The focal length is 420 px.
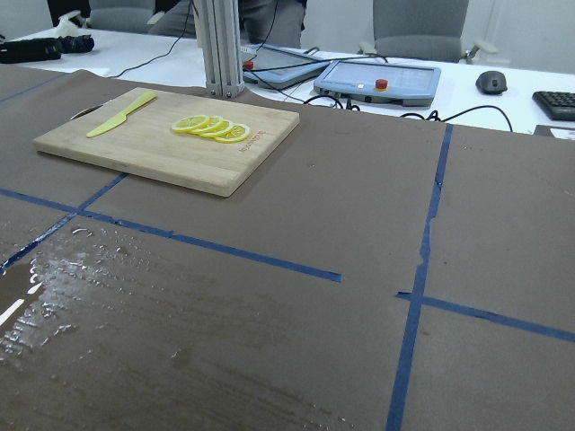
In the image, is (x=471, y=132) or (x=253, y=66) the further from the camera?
(x=253, y=66)

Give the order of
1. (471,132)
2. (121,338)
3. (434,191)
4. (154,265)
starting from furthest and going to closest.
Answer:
1. (471,132)
2. (434,191)
3. (154,265)
4. (121,338)

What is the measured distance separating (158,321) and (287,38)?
1378 mm

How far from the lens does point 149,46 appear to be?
1.45 m

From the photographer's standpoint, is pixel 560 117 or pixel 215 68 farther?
pixel 560 117

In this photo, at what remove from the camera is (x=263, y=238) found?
451mm

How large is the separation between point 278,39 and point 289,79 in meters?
0.52

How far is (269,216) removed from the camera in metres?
0.48

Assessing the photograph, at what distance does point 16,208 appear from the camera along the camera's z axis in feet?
1.64

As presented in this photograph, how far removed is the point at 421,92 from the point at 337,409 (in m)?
0.85

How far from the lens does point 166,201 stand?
0.51m

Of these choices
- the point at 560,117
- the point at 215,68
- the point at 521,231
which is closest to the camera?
the point at 521,231

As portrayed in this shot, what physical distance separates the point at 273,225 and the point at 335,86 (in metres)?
0.66

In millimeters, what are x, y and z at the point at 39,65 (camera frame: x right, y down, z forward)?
(-781, -467, 1296)

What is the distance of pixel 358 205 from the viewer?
49.8 centimetres

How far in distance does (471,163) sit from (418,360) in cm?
34.2

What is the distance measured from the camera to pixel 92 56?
1.37 metres

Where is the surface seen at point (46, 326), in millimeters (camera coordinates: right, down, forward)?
(-209, 97, 357)

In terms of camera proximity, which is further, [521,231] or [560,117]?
[560,117]

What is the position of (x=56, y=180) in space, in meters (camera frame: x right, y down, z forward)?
(-0.308, -0.044, 0.551)

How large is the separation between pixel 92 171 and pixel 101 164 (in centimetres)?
1.5

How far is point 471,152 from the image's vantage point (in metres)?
0.60

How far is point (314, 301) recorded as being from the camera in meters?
0.38
